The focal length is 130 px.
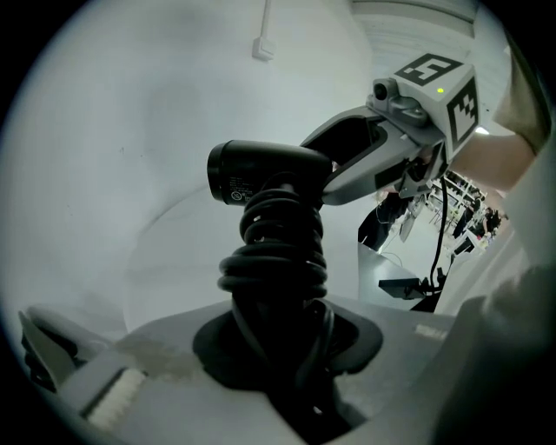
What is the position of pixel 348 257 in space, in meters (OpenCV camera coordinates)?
(0.156, 0.074, 0.277)

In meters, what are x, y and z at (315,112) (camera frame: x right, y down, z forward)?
(0.239, -0.779, 0.722)

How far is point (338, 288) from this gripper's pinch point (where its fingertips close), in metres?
0.17

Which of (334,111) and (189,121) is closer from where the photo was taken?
(189,121)

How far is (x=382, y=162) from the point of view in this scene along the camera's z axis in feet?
0.27

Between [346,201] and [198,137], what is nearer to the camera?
[346,201]

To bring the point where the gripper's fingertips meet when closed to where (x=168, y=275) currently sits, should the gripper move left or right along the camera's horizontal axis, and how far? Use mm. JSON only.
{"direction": "left", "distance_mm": 236}

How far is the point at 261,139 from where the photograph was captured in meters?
0.57

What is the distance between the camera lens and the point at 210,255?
0.26m

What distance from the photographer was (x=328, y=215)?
0.41 meters

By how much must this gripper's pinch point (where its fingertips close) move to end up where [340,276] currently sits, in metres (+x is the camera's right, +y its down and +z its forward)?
(0.111, 0.050, 0.131)

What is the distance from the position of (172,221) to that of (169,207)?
83 mm

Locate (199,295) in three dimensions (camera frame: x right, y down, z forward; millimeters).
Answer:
(-147, 127, 197)

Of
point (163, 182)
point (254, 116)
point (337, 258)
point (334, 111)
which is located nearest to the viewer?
point (337, 258)

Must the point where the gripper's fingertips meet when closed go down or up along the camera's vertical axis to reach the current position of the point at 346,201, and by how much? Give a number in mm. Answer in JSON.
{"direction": "up", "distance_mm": 75}

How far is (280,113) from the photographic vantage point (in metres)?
0.56

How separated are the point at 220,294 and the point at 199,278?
0.06 metres

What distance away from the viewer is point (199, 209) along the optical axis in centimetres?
36.6

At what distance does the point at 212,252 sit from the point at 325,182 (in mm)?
265

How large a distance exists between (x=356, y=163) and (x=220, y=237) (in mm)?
304

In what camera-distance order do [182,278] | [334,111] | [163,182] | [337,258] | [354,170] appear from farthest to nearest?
1. [334,111]
2. [163,182]
3. [337,258]
4. [182,278]
5. [354,170]

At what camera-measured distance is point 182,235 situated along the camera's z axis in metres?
0.29

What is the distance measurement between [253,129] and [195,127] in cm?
26.0

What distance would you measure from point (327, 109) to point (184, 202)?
1133mm

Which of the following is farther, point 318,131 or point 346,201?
point 318,131

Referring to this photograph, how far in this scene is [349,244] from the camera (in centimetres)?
31.0

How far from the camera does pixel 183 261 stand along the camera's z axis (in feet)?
0.79
